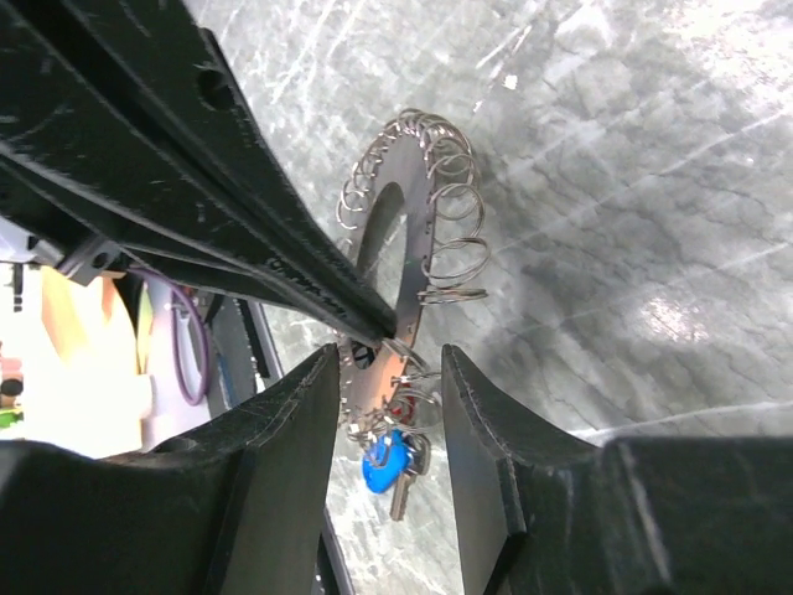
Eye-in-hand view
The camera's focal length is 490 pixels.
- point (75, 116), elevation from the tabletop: 149 millimetres
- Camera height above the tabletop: 158 millimetres
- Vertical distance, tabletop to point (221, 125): 121 millimetres
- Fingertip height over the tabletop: 67 millimetres
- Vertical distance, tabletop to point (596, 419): 0 millimetres
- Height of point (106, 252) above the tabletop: 135 millimetres
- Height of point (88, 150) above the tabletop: 147 millimetres
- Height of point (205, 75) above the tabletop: 125 millimetres
